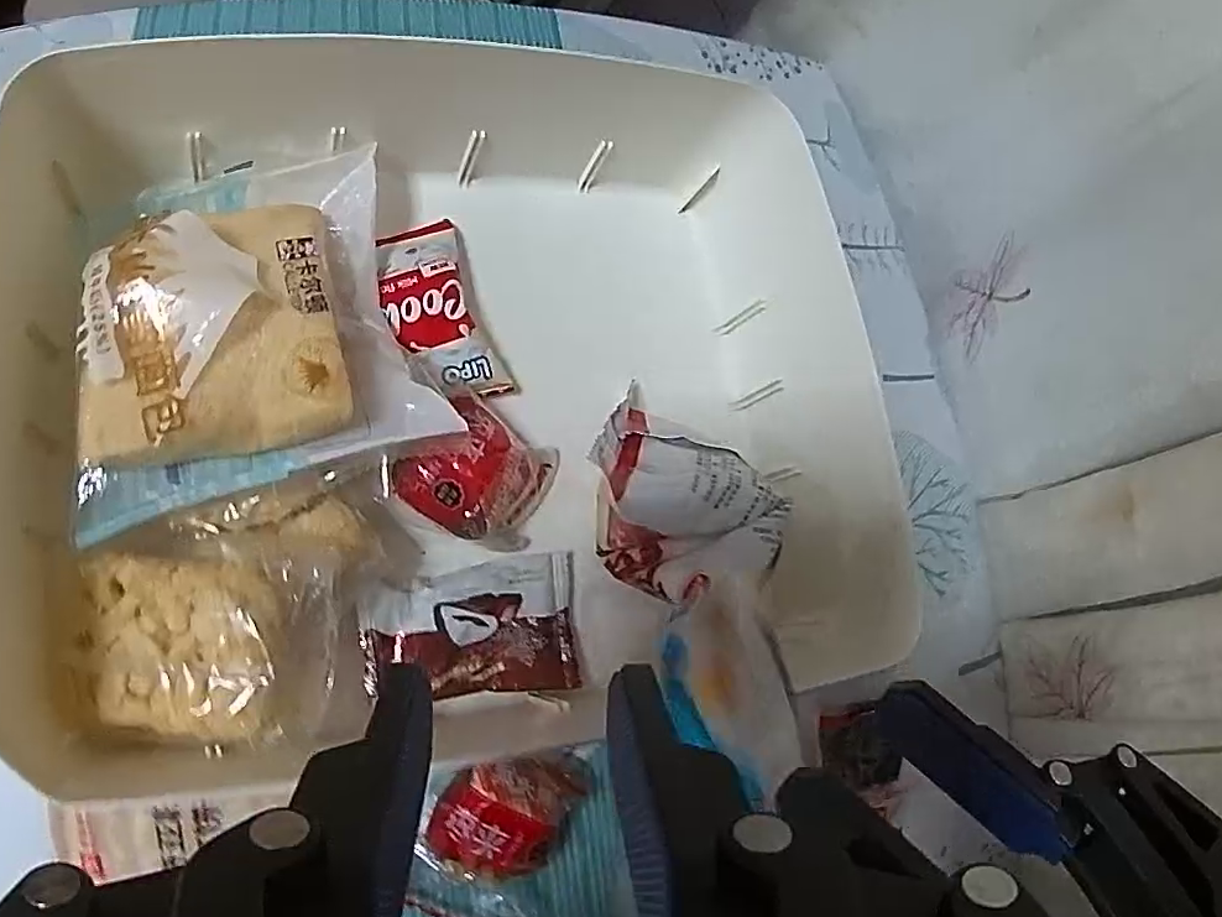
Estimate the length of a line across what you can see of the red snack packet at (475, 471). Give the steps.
True size ≈ 4.5 cm
Edges: (438, 524), (508, 426)
Size in pixels = √((508 - 438)² + (524 - 426)²) = 120 px
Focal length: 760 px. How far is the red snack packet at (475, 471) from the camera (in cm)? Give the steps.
Depth = focal length · true size / size in pixels = 760 · 4.5 / 120 = 28.5 cm
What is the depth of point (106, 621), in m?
0.219
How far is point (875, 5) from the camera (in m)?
0.373
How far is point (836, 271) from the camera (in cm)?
27.8
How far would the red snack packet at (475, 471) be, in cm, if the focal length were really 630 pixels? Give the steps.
Depth = focal length · true size / size in pixels = 630 · 4.5 / 120 = 23.6 cm
